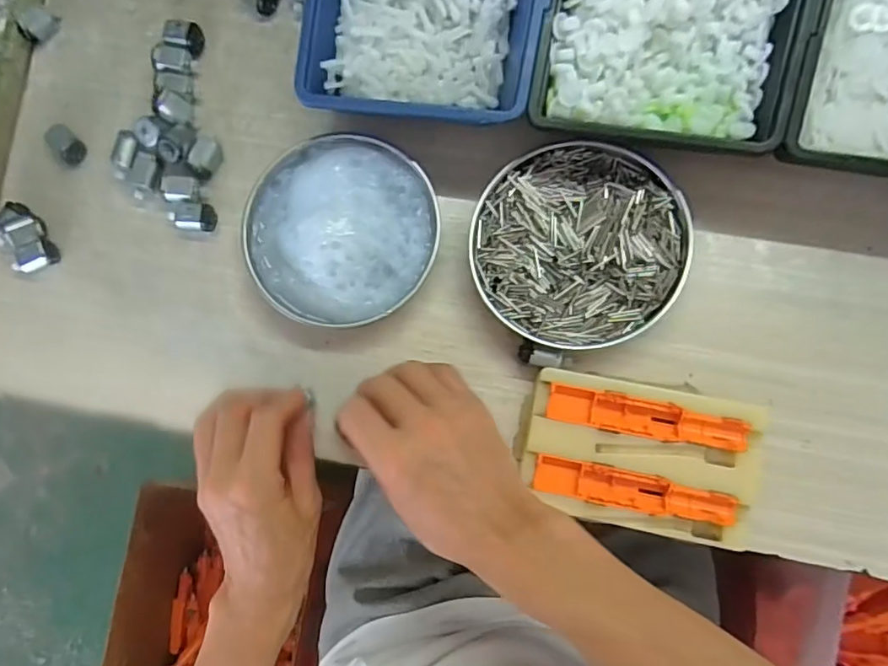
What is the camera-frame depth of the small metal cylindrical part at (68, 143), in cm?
41.3
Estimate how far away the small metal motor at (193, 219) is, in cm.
39.7
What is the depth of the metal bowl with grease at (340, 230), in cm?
38.0
